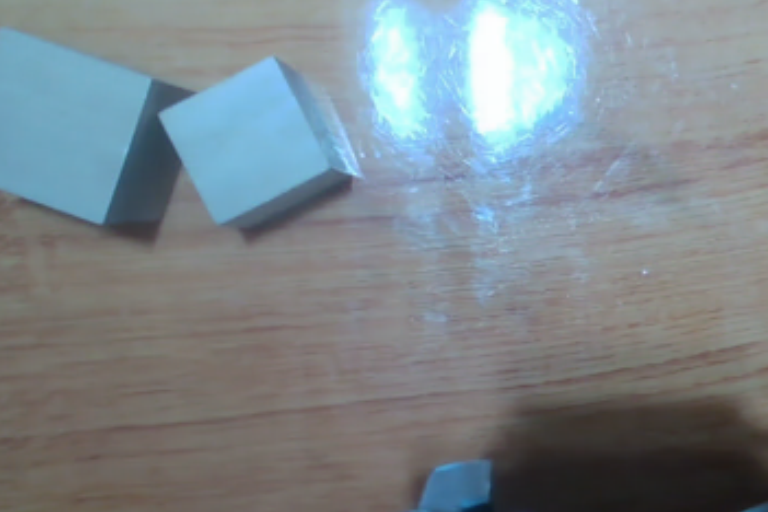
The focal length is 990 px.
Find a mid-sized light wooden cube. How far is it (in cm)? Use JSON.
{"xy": [257, 136], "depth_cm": 37.9}
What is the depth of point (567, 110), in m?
0.42
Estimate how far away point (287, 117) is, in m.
0.38
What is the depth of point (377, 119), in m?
0.43
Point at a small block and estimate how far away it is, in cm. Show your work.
Position in the image: (62, 145)
Opposite edges: (52, 206), (102, 59)
Size in the image = √((102 − 52)² + (206 − 59)²) = 155 px
Real size ≈ 5.8 cm
Distance = focal length × real size ÷ size in the image = 990 × 5.8 ÷ 155 = 37.0 cm
